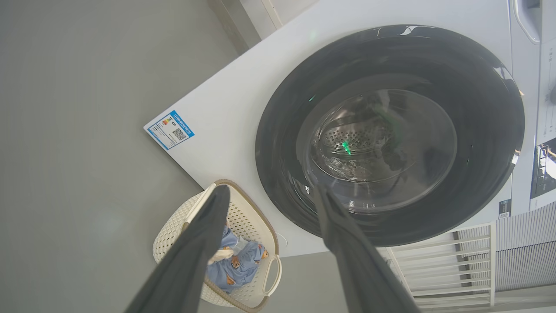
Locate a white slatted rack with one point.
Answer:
[451,261]

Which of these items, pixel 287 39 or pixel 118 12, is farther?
pixel 118 12

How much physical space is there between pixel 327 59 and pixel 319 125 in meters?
0.138

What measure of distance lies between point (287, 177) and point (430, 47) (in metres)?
0.325

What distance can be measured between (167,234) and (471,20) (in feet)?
1.977

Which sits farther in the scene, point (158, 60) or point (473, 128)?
point (158, 60)

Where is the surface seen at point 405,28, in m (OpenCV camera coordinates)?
(0.175, -0.168, 0.290)

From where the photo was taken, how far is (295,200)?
48.5 cm

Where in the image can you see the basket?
(173, 234)

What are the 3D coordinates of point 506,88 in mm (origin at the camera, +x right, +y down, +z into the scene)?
(339, -93, 302)

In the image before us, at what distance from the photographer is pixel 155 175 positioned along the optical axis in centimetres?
50.3

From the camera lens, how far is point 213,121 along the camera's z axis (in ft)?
1.449

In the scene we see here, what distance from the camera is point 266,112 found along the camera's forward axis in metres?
0.381

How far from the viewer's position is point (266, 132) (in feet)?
1.311

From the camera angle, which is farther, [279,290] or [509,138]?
[279,290]

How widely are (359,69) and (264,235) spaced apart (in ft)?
1.568

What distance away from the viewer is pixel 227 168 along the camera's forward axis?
515 millimetres

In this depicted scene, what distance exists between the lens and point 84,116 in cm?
41.5

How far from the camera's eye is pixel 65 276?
31.6 centimetres
